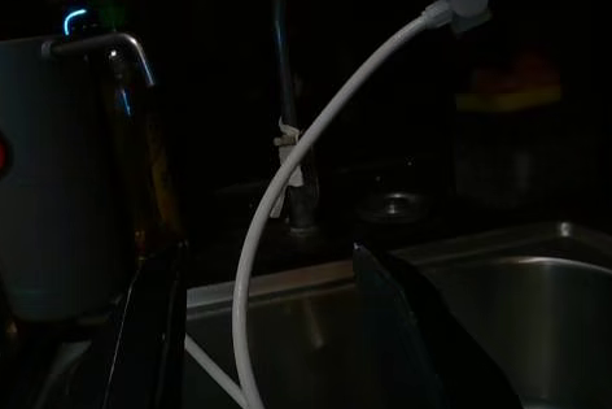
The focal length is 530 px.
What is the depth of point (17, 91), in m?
0.423
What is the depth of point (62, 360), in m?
0.470
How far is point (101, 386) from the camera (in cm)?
6.8
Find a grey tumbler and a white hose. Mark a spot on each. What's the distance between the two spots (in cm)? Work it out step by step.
Grey tumbler: at (25, 109), depth ≈ 42.9 cm
White hose: at (437, 14), depth ≈ 41.5 cm
Difference in the image plane ≈ 34.0 cm
Depth difference = 42.9 − 41.5 = 1.4 cm
Total distance = √(difference in the image plane² + depth difference²) = √(34.0² + 1.4²) = 34.0 cm
